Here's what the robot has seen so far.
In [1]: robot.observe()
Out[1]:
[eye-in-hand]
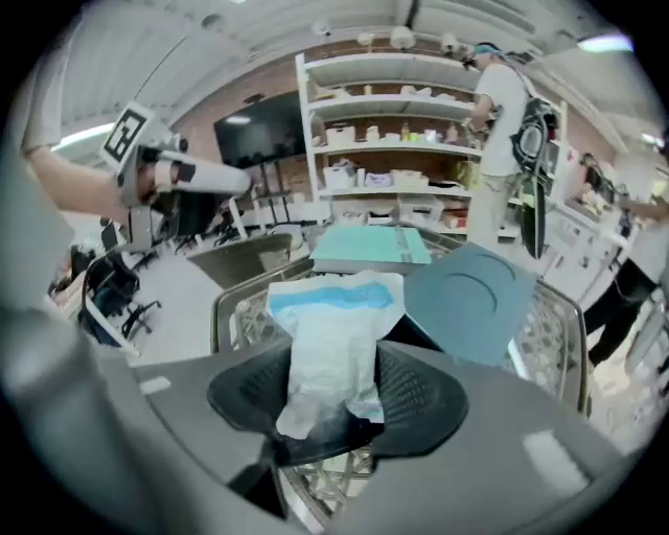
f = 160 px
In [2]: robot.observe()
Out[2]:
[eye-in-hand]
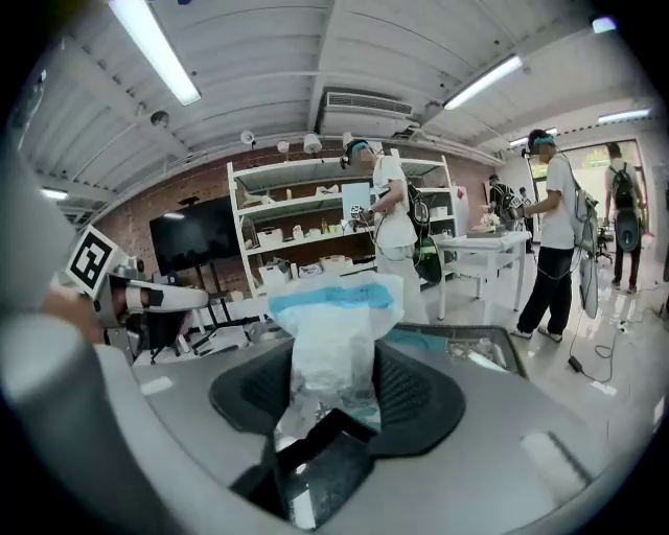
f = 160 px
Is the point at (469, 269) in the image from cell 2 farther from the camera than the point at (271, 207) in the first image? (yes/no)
No
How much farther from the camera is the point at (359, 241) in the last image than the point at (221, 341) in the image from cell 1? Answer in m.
2.19 metres
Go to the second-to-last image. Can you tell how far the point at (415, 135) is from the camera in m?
1.13 metres
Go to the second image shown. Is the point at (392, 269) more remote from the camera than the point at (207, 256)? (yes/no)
No
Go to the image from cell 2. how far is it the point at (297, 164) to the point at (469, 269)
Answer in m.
1.94 metres
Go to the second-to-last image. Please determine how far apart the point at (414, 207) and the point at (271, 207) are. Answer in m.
1.82 metres
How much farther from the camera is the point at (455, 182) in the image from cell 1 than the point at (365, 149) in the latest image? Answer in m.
0.36 metres
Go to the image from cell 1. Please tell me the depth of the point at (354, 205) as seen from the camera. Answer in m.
2.13 metres
